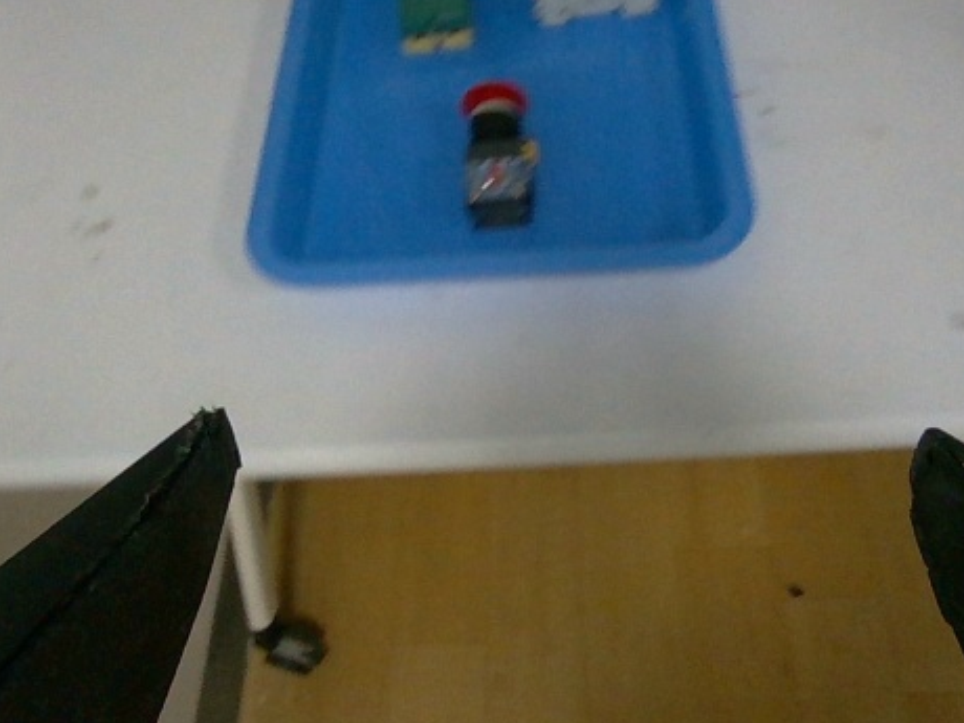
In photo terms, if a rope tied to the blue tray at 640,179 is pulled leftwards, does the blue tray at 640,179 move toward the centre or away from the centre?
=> toward the centre
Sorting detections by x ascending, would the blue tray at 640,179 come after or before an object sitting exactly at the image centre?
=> after
